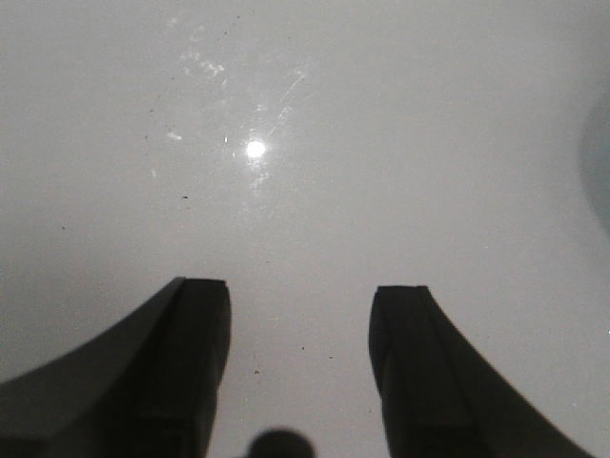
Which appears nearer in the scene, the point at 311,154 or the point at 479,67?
the point at 311,154

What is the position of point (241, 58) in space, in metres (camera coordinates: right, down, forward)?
(-0.046, -0.106, 0.335)

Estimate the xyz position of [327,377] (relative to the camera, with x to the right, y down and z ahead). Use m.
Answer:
(0.012, 0.090, 0.251)

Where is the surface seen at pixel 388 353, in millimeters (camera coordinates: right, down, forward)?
(16, 28, 92)

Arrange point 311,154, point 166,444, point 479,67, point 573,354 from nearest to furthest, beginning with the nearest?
point 166,444 < point 573,354 < point 311,154 < point 479,67

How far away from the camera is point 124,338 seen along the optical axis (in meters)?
0.09

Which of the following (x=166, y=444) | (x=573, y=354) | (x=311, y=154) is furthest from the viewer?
(x=311, y=154)

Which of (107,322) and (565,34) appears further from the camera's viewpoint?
(565,34)

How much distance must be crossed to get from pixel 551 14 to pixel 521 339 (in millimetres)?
243

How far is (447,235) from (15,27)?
0.34 m

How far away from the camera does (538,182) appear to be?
29.6 centimetres

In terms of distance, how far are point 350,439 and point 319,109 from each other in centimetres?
20.1

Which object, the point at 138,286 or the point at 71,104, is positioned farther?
the point at 71,104

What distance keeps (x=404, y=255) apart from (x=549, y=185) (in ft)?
0.34

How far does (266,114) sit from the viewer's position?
1.038 ft

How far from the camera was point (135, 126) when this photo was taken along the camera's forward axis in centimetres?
31.2

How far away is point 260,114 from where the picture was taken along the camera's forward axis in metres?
0.32

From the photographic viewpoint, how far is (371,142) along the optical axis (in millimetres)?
308

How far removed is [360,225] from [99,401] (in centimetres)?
22.7

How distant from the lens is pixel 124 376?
74 mm

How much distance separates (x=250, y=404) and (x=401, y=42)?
261mm

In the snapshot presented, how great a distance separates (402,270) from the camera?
0.27m

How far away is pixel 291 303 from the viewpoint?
0.872 feet
